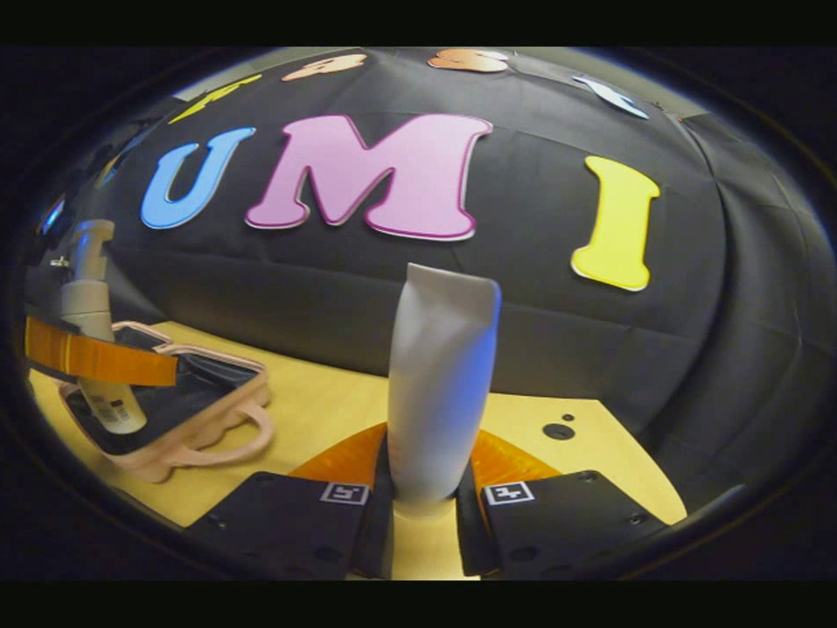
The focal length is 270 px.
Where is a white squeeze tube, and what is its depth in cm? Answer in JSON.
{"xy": [446, 317], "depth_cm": 6.8}
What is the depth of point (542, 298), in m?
0.391
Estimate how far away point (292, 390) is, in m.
0.362
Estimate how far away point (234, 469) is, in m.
0.167
